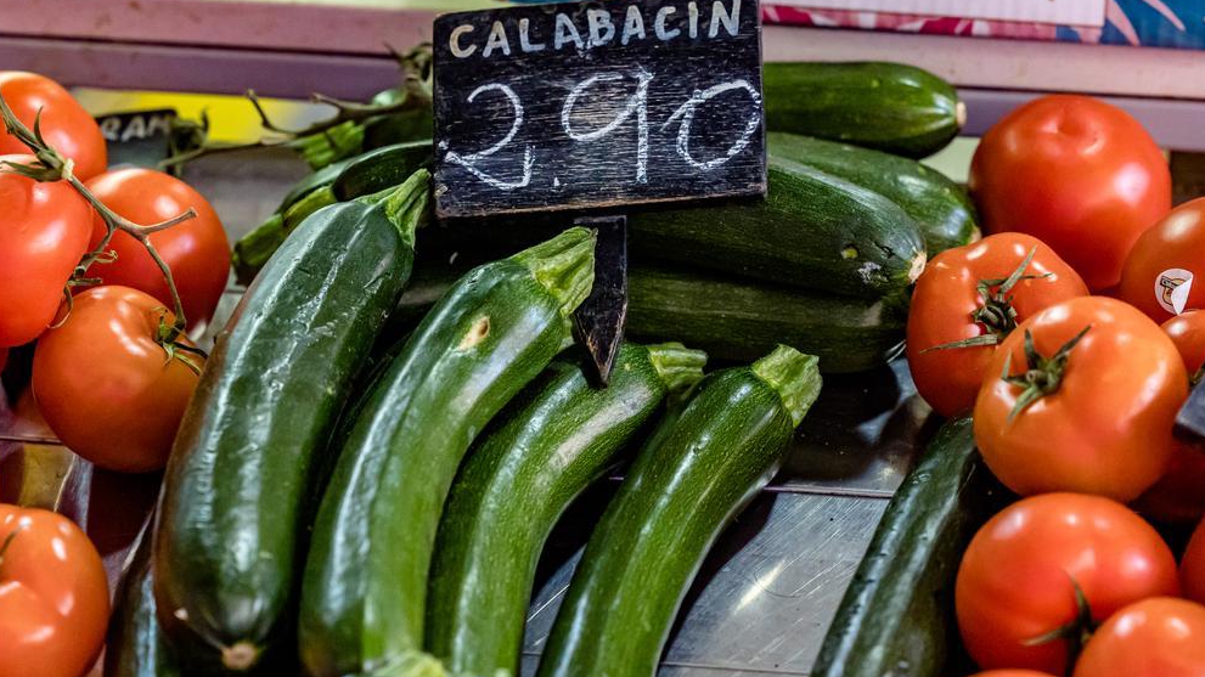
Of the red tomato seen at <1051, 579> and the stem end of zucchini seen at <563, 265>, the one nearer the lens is the red tomato.
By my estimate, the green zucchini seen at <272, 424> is seventy-nine centimetres from the camera.
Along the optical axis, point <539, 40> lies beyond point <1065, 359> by thirteen centimetres.
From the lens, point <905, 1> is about one hundred six centimetres away.
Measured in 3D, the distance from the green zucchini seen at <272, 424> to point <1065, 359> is twenty-seven centimetres.
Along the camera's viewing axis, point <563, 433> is eighty-five centimetres out.
